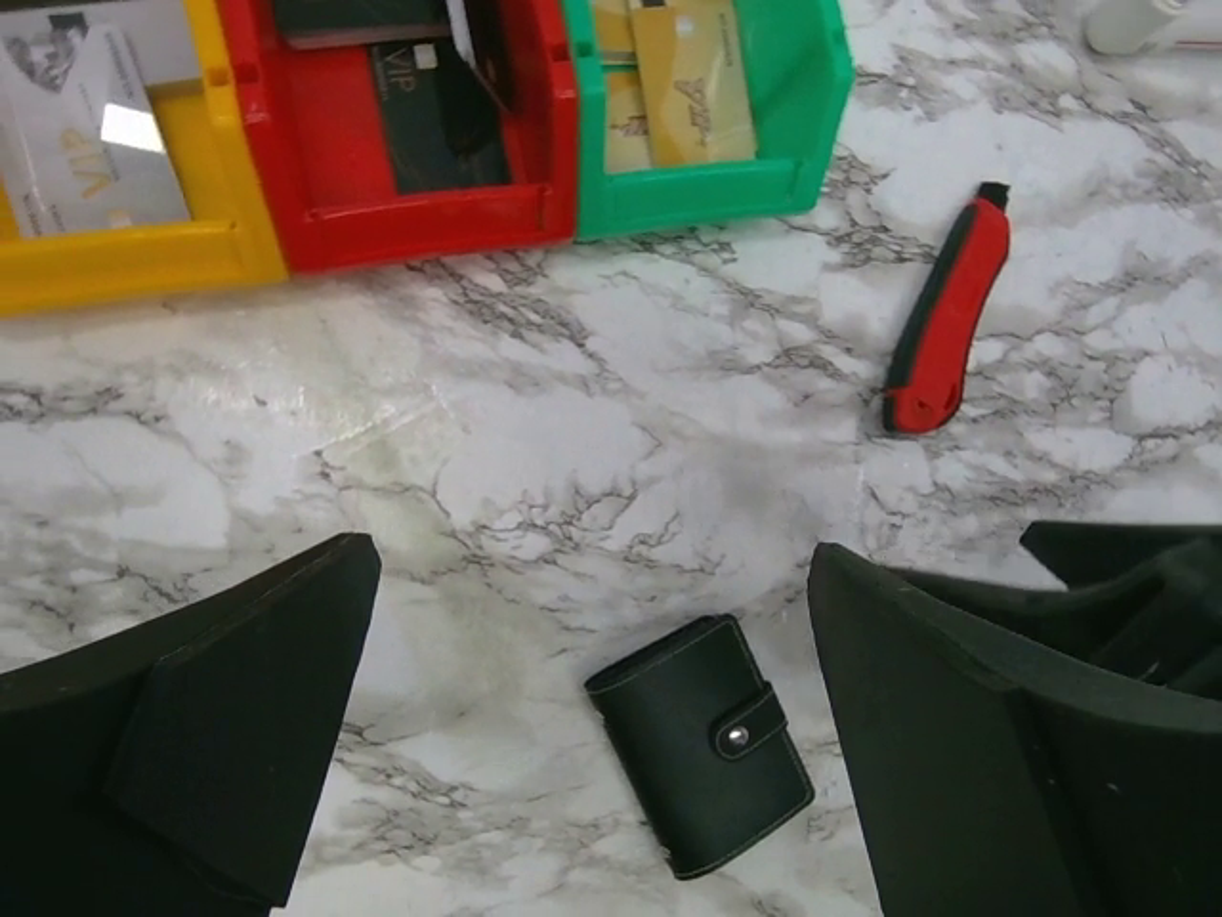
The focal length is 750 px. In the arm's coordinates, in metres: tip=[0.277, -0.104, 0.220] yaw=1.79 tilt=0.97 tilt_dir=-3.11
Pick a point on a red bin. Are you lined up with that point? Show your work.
Red bin: at (312, 115)
Where the gripper would land if lowered straight down: (488, 539)
Error right in the image ≈ -0.081 m
Error up in the image ≈ 0.190 m
Image right, in the arm's axes = (cos(yaw), sin(yaw)) = (cos(1.79), sin(1.79)) = (-0.217, 0.976)
Image up, in the arm's axes = (-sin(yaw), cos(yaw)) = (-0.976, -0.217)
Move = error right * image right + error up * image up = -0.081 * (-0.217, 0.976) + 0.190 * (-0.976, -0.217) = (-0.168, -0.120) m
New position = tip + move = (0.277, -0.104) + (-0.168, -0.120) = (0.109, -0.224) m
Length of the move = sqrt((-0.168)^2 + (-0.120)^2) = 0.206 m
Lined up (within 0.02 m)? 0.206 >= 0.02, so no
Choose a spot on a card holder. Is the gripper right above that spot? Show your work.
Card holder: at (694, 717)
Where the gripper would land if lowered straight down: (488, 539)
Error right in the image ≈ 0.092 m
Error up in the image ≈ -0.083 m
Image right, in the arm's axes = (cos(yaw), sin(yaw)) = (cos(1.79), sin(1.79)) = (-0.217, 0.976)
Image up, in the arm's axes = (-sin(yaw), cos(yaw)) = (-0.976, -0.217)
Move = error right * image right + error up * image up = 0.092 * (-0.217, 0.976) + (-0.083) * (-0.976, -0.217) = (0.061, 0.108) m
New position = tip + move = (0.277, -0.104) + (0.061, 0.108) = (0.338, 0.004) m
Length of the move = sqrt(0.061^2 + 0.108^2) = 0.124 m
Lined up (within 0.02 m)? 0.124 >= 0.02, so no
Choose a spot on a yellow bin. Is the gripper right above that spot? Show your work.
Yellow bin: at (226, 247)
Where the gripper would land if lowered straight down: (488, 539)
Error right in the image ≈ -0.106 m
Error up in the image ≈ 0.116 m
Image right, in the arm's axes = (cos(yaw), sin(yaw)) = (cos(1.79), sin(1.79)) = (-0.217, 0.976)
Image up, in the arm's axes = (-sin(yaw), cos(yaw)) = (-0.976, -0.217)
Move = error right * image right + error up * image up = -0.106 * (-0.217, 0.976) + 0.116 * (-0.976, -0.217) = (-0.090, -0.129) m
New position = tip + move = (0.277, -0.104) + (-0.090, -0.129) = (0.187, -0.233) m
Length of the move = sqrt((-0.090)^2 + (-0.129)^2) = 0.157 m
Lined up (within 0.02 m)? 0.157 >= 0.02, so no
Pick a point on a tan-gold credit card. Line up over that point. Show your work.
Tan-gold credit card: at (690, 48)
Where the gripper would land if lowered straight down: (488, 539)
Error right in the image ≈ 0.094 m
Error up in the image ≈ 0.238 m
Image right, in the arm's axes = (cos(yaw), sin(yaw)) = (cos(1.79), sin(1.79)) = (-0.217, 0.976)
Image up, in the arm's axes = (-sin(yaw), cos(yaw)) = (-0.976, -0.217)
Move = error right * image right + error up * image up = 0.094 * (-0.217, 0.976) + 0.238 * (-0.976, -0.217) = (-0.253, 0.040) m
New position = tip + move = (0.277, -0.104) + (-0.253, 0.040) = (0.024, -0.064) m
Length of the move = sqrt((-0.253)^2 + 0.040^2) = 0.256 m
Lined up to begin with (within 0.02 m)? 0.256 >= 0.02, so no
